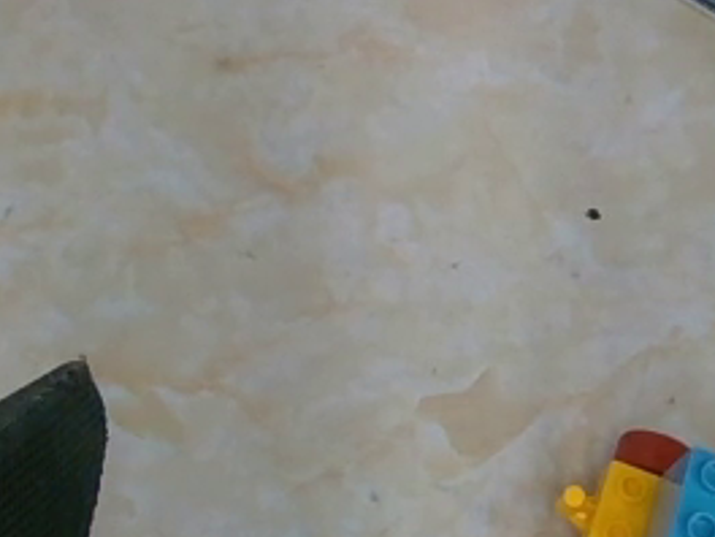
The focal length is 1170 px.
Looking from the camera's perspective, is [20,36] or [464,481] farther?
[20,36]

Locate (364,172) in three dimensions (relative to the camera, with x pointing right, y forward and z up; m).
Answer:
(0.003, 0.443, 0.037)

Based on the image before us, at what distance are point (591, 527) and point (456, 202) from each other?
0.135m

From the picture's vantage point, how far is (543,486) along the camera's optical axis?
0.395 metres

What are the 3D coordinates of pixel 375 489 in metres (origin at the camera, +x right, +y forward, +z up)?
(0.007, 0.395, -0.074)

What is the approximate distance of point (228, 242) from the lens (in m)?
0.431

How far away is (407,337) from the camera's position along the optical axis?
0.417 m

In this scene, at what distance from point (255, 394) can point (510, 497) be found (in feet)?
0.307

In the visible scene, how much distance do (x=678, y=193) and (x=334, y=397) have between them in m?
0.153

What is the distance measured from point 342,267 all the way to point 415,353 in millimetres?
42

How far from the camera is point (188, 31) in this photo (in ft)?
1.534

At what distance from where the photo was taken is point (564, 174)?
443 millimetres

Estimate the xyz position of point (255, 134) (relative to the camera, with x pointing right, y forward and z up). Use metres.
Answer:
(-0.038, 0.449, 0.051)

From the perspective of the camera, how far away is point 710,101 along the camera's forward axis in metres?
0.458

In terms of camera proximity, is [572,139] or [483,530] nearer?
[483,530]

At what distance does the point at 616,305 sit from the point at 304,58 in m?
0.155

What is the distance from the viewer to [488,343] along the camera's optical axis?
1.366 feet

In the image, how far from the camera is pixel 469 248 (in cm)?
43.1

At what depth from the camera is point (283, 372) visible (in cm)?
41.1

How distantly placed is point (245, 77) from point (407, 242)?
0.308 ft
